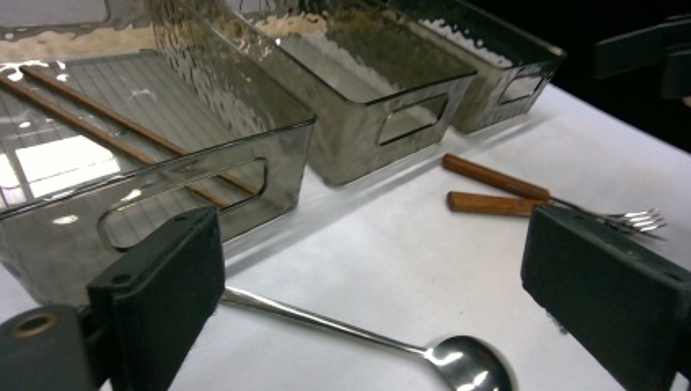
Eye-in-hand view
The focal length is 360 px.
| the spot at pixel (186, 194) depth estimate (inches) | 9.3 |
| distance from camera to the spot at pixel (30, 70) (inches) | 11.4 |
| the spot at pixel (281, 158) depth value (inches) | 7.9 |
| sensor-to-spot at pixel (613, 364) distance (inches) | 2.7 |
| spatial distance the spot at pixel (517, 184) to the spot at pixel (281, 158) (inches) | 8.7 |
